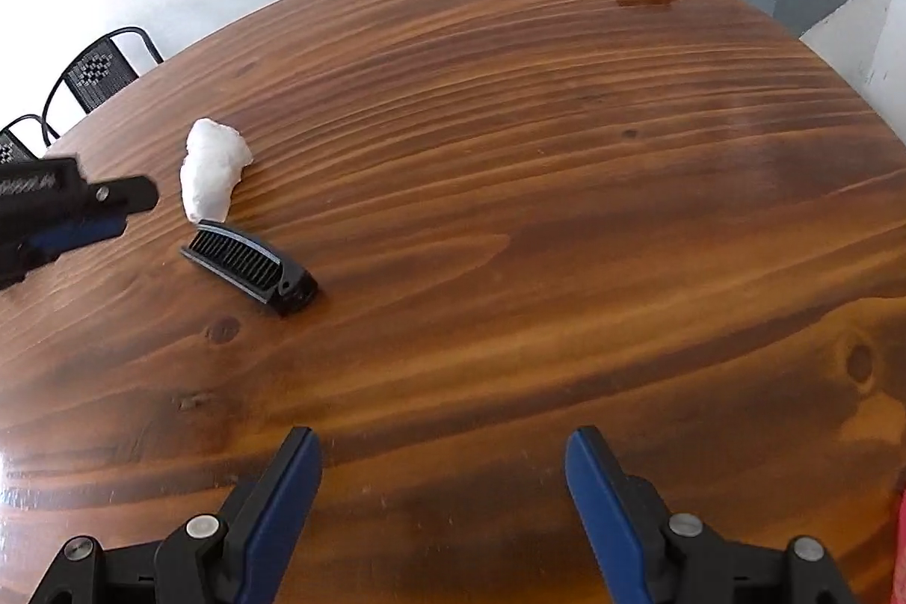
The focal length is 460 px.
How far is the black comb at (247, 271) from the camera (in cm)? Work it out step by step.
Actual size ≈ 2.5 cm
Edges: (238, 287), (265, 243)
Size in the image = sqrt((265 - 238)^2 + (287 - 243)^2) = 52 px
Distance from the camera = focal length * actual size / size in the image = 460 * 2.5 / 52 = 22.1 cm
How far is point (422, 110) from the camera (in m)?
0.262
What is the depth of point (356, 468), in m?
0.166
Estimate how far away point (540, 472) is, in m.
0.149
